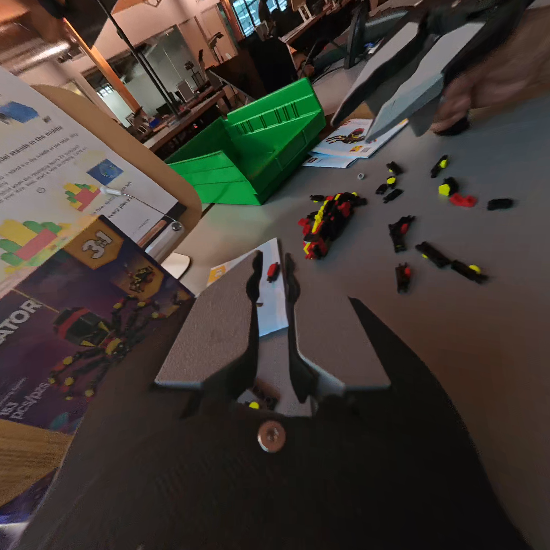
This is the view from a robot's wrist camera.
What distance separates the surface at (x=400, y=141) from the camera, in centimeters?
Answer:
32
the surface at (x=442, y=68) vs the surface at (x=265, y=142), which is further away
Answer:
surface at (x=265, y=142)
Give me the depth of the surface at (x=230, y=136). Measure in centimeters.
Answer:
59
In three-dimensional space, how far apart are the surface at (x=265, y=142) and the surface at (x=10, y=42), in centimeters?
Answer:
742
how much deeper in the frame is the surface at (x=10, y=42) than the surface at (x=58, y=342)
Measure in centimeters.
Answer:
415
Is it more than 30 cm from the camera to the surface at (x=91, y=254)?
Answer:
no
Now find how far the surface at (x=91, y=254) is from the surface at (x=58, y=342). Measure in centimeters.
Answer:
7
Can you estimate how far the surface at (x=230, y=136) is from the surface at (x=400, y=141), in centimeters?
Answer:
43
